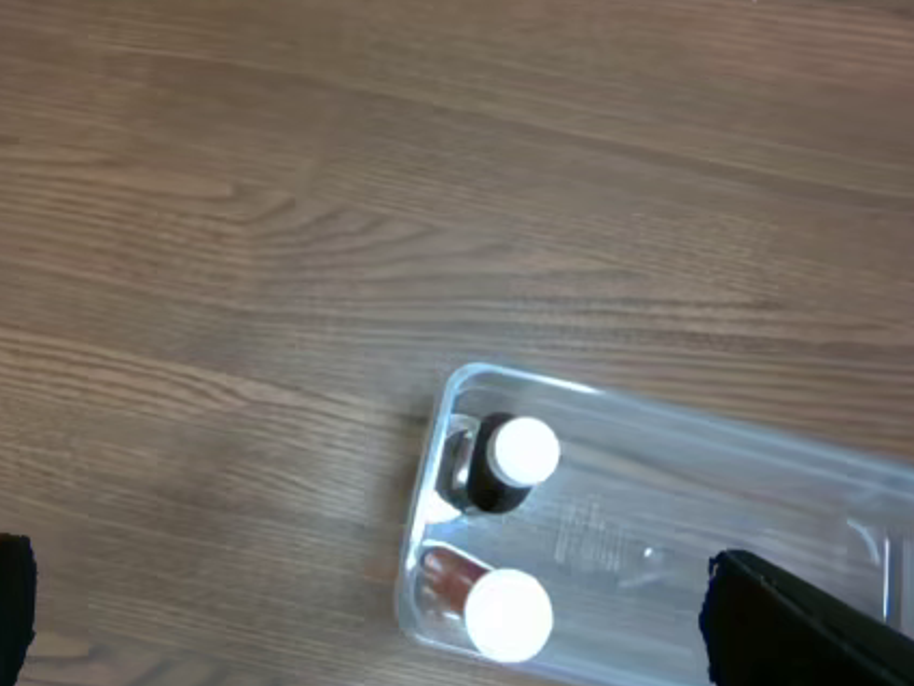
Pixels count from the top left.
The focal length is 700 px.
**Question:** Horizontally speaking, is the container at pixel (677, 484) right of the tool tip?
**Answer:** yes

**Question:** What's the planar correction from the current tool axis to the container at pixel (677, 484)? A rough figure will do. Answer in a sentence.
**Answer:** The gripper should go 19 centimetres to the right and 20 centimetres down.

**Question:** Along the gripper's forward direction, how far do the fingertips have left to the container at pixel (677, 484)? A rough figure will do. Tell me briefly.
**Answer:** About 27 centimetres, forward only.

